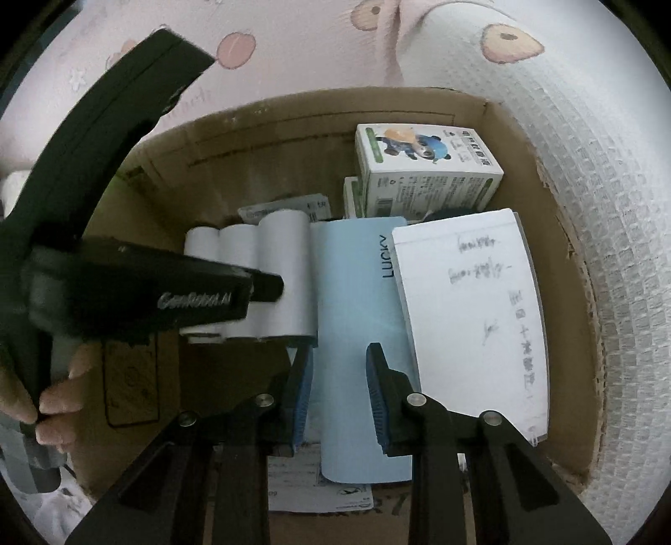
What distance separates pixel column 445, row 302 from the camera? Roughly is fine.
About 12 centimetres
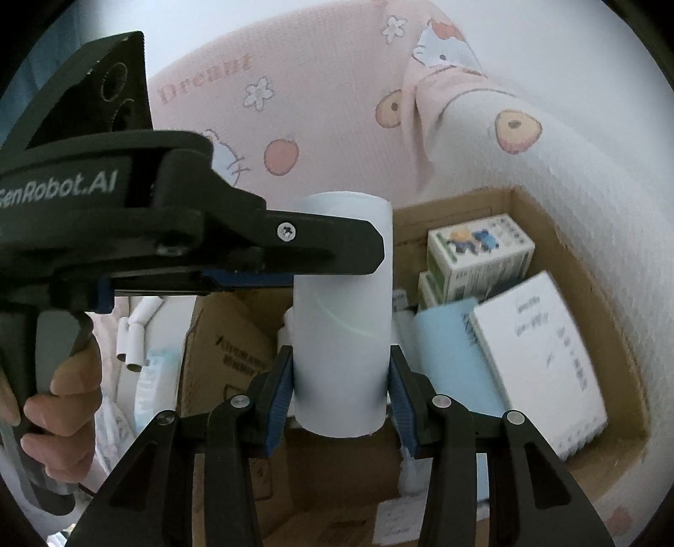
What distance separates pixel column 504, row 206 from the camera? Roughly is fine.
About 23 centimetres
